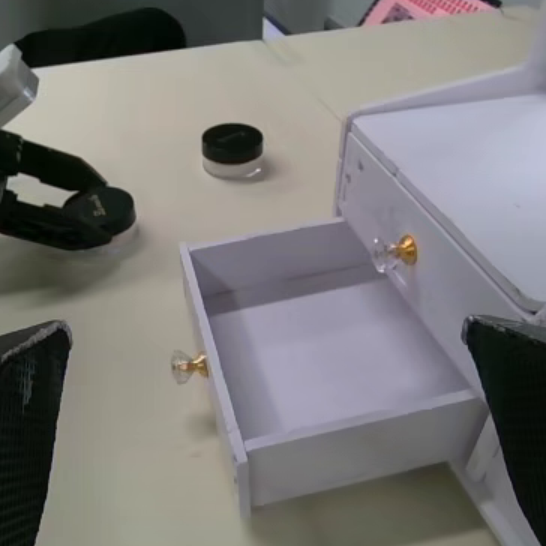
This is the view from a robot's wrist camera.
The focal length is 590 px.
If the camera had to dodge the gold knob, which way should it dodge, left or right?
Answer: right
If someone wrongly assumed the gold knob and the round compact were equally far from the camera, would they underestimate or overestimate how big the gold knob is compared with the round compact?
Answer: overestimate
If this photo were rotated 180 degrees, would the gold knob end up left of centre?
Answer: no
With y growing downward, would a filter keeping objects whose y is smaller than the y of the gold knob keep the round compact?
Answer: yes
